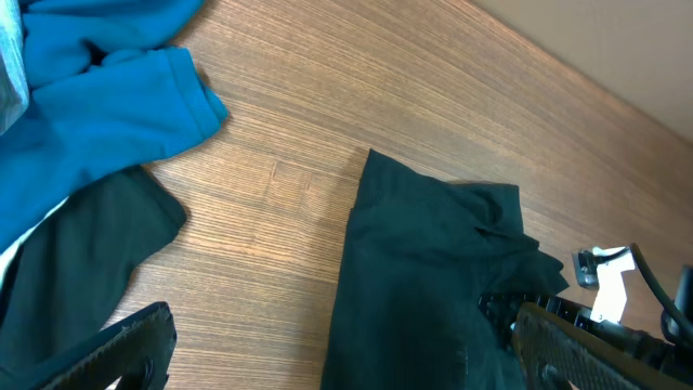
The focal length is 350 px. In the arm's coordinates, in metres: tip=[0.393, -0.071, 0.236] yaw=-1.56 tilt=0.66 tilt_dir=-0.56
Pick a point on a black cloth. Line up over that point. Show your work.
Black cloth: at (119, 218)
Where the gripper would land: (241, 253)
Offset right in the picture ≈ -0.095 m
Offset up in the picture ≈ 0.030 m
Picture right, in the arm's axes = (cos(yaw), sin(yaw)) = (cos(-1.56), sin(-1.56)) = (0.011, -1.000)
Picture up, in the arm's axes = (-sin(yaw), cos(yaw)) = (1.000, 0.011)
Move = offset right · picture right + offset up · picture up = -0.095 · (0.011, -1.000) + 0.030 · (1.000, 0.011) = (0.029, 0.095) m
New position = tip + move = (0.393, -0.071) + (0.029, 0.095) = (0.422, 0.024) m
Length of the move = √(0.029² + 0.095²) = 0.099 m
Lined up before the move (within 0.02 m)? 0.099 ≥ 0.02, so no
